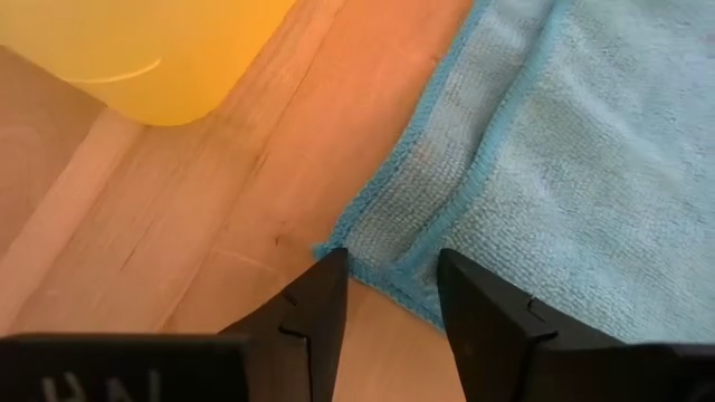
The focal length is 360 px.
<question>teleop check: sideways distance from claw to the towel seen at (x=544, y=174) (cm)?</question>
<answer>5.6 centimetres right</answer>
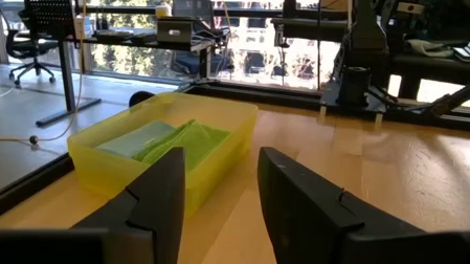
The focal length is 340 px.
<question>teleop check: sideways distance from claw to the green cloth seen at (x=125, y=146) (cm)?</question>
<answer>11.1 centimetres left</answer>
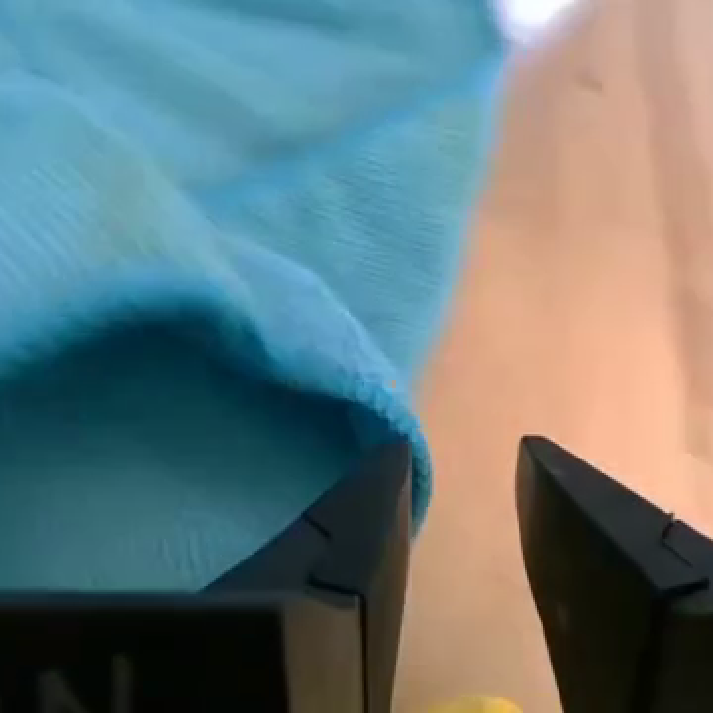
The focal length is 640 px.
<question>teleop check: sideways distance from claw to the towel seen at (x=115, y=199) (cm)?</question>
<answer>6.5 centimetres left</answer>
